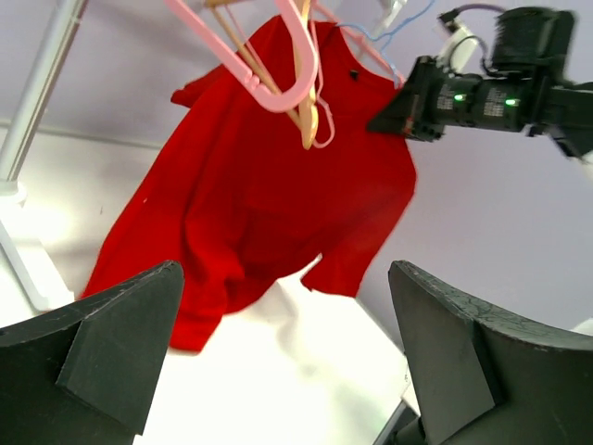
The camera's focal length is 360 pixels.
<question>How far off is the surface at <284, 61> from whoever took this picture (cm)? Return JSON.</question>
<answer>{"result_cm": 45.9}</answer>
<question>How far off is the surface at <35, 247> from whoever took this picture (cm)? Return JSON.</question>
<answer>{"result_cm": 41.2}</answer>
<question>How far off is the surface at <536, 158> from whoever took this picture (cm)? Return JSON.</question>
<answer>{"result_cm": 67.3}</answer>
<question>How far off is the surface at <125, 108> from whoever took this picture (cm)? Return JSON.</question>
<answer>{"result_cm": 71.7}</answer>
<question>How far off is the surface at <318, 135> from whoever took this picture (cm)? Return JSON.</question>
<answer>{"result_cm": 53.2}</answer>
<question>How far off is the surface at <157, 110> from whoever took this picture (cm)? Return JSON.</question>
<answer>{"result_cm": 77.2}</answer>
